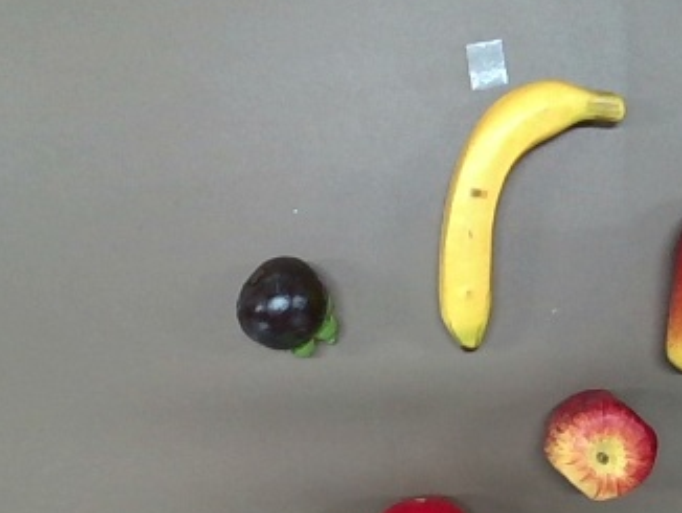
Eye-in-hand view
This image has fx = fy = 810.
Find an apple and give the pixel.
x=599, y=444
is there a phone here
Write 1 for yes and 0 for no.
0
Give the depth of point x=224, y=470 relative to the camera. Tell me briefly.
The picture puts point x=224, y=470 at a depth of 59.9 centimeters.
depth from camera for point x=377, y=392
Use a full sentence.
Seen from the camera, point x=377, y=392 lies at a depth of 57.8 centimeters.
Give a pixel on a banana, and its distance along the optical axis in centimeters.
x=482, y=208, 52.4 centimeters
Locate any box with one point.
I don't see the box anywhere in the frame.
